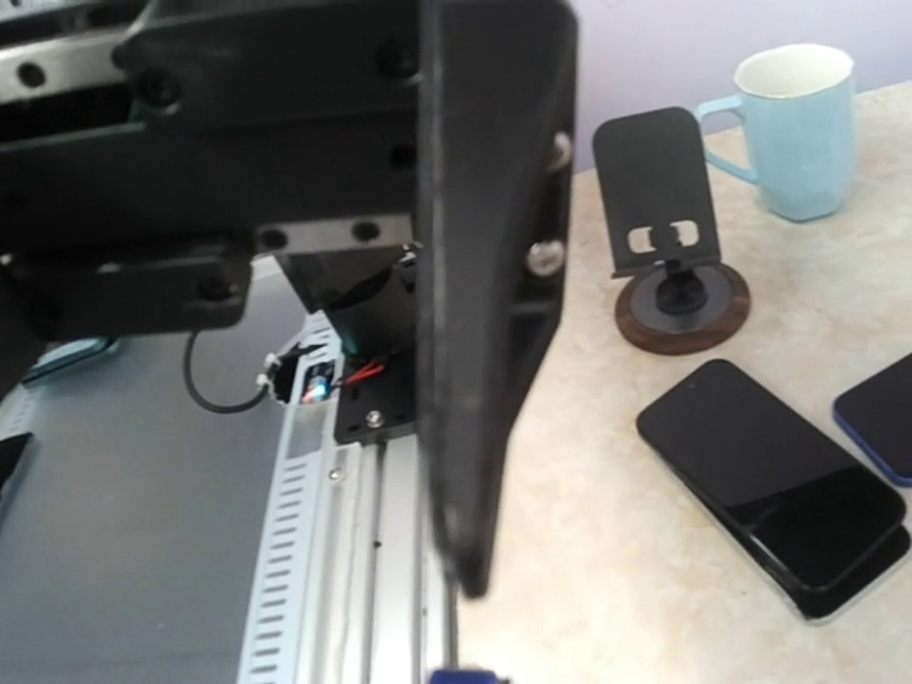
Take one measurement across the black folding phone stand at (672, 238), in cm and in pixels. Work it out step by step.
Physical span ~ 15.5 cm
Edges: (656, 111), (688, 353)
Span in the image = sqrt((688 - 656)**2 + (353 - 111)**2) = 244 px
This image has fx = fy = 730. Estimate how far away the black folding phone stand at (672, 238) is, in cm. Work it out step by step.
Depth = focal length * physical span / span in the image = 730 * 15.5 / 244 = 46.4 cm
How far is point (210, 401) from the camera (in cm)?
60.5
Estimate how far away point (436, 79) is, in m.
0.092
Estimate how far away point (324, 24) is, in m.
0.103
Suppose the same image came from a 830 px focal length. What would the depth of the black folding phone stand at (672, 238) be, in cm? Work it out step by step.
Depth = focal length * physical span / span in the image = 830 * 15.5 / 244 = 52.7 cm
